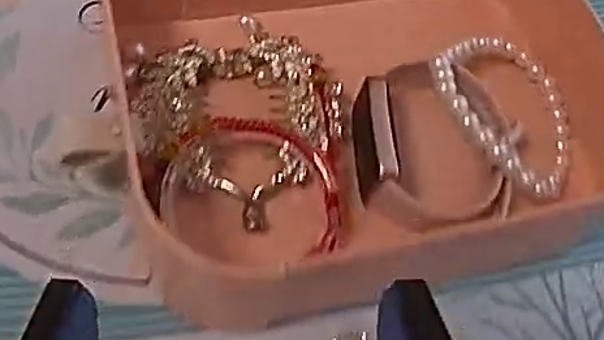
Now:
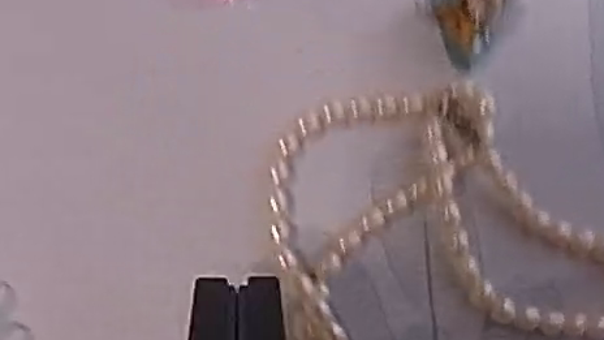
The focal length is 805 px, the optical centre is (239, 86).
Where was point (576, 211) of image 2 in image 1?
out of view
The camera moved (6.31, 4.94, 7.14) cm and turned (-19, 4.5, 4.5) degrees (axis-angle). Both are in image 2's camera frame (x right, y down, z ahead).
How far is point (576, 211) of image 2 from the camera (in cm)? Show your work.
Same point in image 1: out of view, so can't triangulate
Estimated depth: about 17.8 cm
